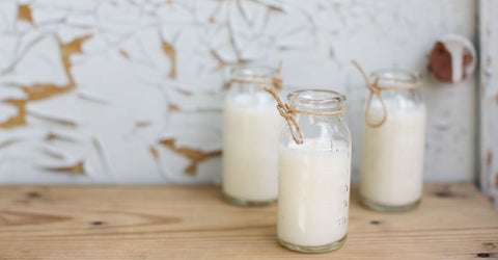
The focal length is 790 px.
**Question:** Report the depth value at the knotted twine bow at pixel column 291, row 113. I need it in mm.
**Answer:** Looks like 681 millimetres.

**Question:** For a two-finger grasp, how wide is the tall glass jar at pixel column 314, row 174 in mm?
**Answer:** 59 millimetres

**Question:** The tall glass jar at pixel column 314, row 174 — how long is it in mm?
**Answer:** It comes to about 139 millimetres.

**Question:** Looking at this photo, what's the depth of the tall glass jar at pixel column 314, row 174 in mm?
**Answer:** I'd say 672 millimetres.

